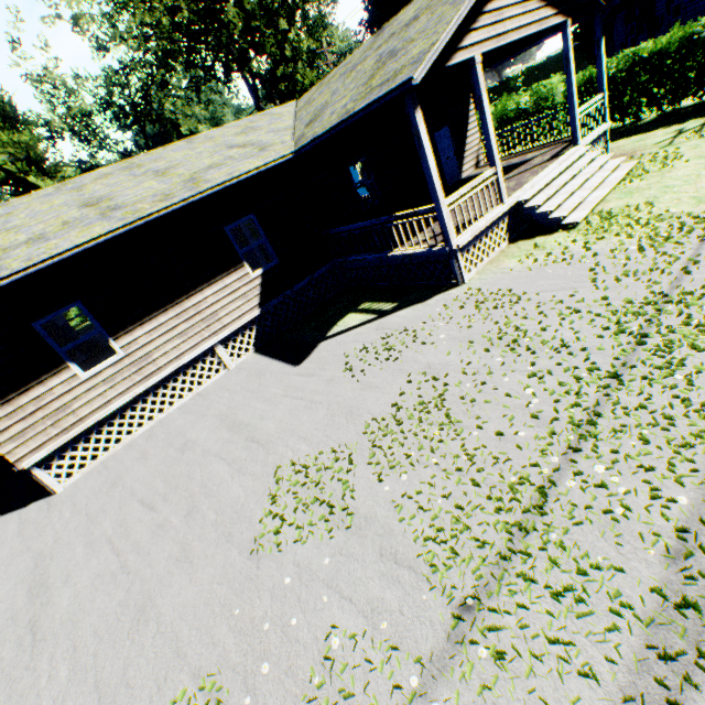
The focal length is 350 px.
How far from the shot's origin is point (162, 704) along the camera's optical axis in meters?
3.61

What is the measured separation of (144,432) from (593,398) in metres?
10.0

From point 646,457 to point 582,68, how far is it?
300 ft

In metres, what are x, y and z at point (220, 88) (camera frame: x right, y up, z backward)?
(-23.62, 47.34, -63.25)

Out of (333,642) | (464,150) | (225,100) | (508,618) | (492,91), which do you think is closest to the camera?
(508,618)

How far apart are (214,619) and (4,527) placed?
24.9 ft

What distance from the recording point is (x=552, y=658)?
9.01 feet

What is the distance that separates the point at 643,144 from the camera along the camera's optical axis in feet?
41.2

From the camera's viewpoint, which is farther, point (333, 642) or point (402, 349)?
point (402, 349)

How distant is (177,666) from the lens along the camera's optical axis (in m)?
3.87

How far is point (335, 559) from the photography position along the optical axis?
164 inches

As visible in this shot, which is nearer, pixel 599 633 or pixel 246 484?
pixel 599 633

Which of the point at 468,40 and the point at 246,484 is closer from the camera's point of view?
the point at 246,484

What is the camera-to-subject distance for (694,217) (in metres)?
7.12

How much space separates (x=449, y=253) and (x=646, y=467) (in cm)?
624

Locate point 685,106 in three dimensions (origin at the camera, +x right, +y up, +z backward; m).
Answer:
(13.80, 10.20, -14.60)

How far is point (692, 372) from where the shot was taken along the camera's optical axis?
430 centimetres

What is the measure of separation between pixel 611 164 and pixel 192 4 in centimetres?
4293

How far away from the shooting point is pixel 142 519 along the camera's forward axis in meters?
6.30

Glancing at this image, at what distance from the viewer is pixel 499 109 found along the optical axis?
19.2 metres

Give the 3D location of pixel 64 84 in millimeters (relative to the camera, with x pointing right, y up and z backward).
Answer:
(-32202, 29986, -39406)

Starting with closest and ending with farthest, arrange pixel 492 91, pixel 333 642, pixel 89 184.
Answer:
pixel 333 642, pixel 89 184, pixel 492 91

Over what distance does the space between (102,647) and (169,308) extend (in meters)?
7.16
